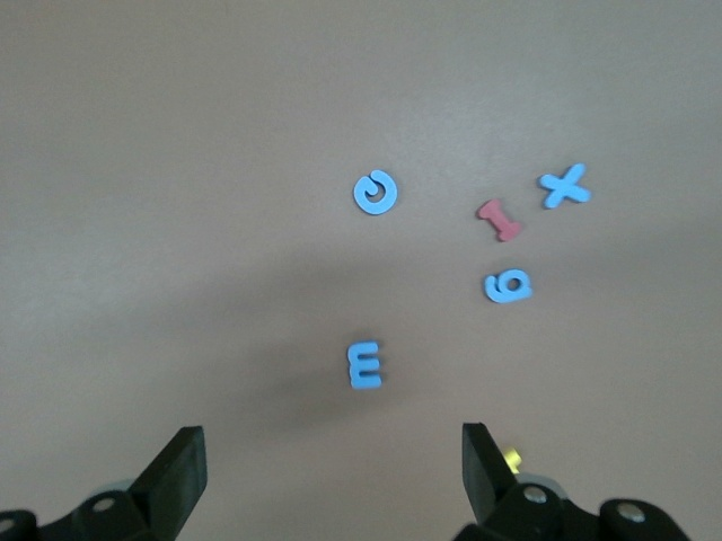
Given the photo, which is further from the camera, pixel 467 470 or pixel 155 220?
pixel 155 220

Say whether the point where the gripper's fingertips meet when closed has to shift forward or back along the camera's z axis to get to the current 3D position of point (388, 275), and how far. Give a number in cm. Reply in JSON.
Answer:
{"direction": "forward", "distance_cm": 18.6}

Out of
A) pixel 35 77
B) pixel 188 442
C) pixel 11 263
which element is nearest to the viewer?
pixel 188 442

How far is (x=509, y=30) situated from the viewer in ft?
1.048

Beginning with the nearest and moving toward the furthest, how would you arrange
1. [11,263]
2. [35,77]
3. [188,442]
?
1. [188,442]
2. [35,77]
3. [11,263]

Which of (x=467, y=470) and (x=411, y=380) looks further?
(x=411, y=380)

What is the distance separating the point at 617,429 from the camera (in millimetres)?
361

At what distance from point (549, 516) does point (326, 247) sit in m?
0.272

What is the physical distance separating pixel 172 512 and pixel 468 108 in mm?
312

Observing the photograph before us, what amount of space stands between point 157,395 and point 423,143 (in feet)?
0.997

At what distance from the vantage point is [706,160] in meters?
0.328

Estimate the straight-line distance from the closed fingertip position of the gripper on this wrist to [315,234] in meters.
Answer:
0.205

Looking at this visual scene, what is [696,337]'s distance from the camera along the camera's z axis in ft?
1.140

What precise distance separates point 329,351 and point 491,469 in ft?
0.826

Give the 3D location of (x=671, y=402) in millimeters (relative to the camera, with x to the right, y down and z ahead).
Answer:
(254, 108, 356)

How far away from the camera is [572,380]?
35.7 cm

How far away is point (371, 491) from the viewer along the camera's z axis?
1.237 feet

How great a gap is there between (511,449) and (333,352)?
17.2cm

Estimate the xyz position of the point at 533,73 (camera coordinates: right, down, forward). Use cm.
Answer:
(12.6, -14.8, 32.4)

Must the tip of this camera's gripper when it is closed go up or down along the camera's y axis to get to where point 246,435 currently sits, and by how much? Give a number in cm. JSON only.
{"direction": "down", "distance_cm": 8.1}

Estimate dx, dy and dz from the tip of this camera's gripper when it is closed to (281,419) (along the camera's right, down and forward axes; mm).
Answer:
(-59, 66, 207)

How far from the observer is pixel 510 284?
13.60 inches

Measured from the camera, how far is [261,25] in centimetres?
32.5

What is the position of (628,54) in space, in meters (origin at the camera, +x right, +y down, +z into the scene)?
(0.196, -0.161, 0.319)

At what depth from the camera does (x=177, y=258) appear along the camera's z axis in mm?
353

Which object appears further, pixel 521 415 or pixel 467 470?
pixel 521 415

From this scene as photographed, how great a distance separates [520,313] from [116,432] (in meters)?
0.359
